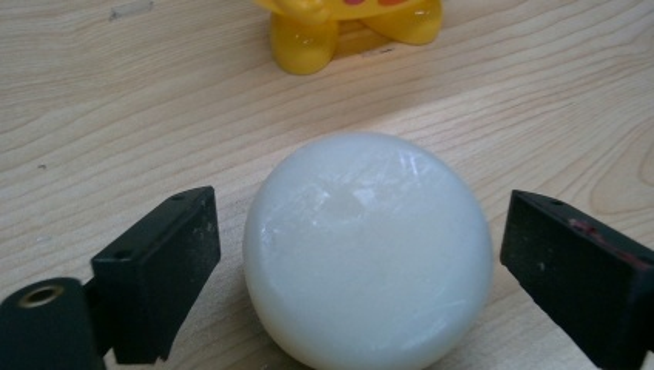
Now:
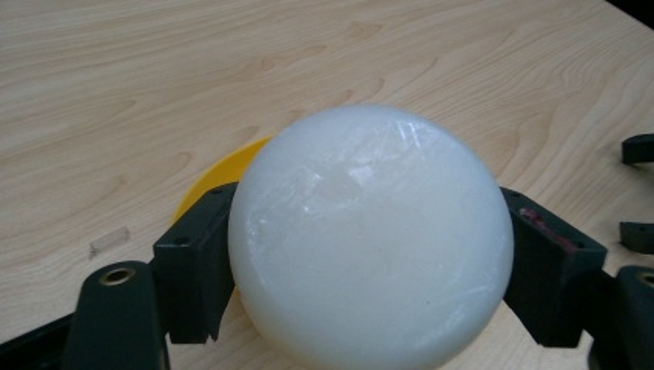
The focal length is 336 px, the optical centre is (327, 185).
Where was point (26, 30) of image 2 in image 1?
out of view
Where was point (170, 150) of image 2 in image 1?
out of view
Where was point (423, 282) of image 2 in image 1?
moved
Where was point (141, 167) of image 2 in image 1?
out of view
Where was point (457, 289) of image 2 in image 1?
moved
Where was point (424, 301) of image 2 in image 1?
moved
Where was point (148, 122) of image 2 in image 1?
out of view
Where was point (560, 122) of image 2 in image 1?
out of view
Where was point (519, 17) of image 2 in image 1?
out of view
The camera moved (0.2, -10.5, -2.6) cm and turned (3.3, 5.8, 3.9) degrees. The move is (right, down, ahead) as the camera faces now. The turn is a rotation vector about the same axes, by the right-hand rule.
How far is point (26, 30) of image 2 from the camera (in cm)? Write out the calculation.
Match in image 1: out of view, so can't triangulate
Estimated depth ≈ 27.0 cm
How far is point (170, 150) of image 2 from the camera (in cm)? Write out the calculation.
Match in image 1: out of view, so can't triangulate
Estimated depth ≈ 22.6 cm
